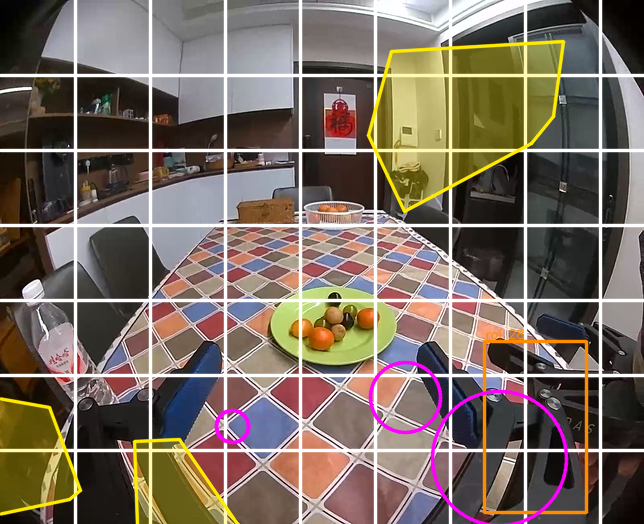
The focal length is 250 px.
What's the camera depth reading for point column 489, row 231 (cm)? Approximately 198.5 cm.
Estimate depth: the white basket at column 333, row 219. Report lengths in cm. Approximately 95.2 cm.
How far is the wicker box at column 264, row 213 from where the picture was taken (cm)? Approximately 105.0 cm.
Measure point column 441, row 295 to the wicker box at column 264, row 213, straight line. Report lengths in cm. Approximately 80.5 cm.
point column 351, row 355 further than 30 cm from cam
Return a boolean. True
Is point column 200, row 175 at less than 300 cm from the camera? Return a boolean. True
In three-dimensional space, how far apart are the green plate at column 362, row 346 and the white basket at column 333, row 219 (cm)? Approximately 66.2 cm.
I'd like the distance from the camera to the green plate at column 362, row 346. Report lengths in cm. Approximately 37.6 cm.
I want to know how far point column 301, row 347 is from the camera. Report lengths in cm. Approximately 37.4 cm.
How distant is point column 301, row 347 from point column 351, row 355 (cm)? Approximately 7.8 cm.
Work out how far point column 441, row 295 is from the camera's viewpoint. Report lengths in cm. Approximately 53.0 cm.
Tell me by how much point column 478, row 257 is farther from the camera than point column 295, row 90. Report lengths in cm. Approximately 27.6 cm.
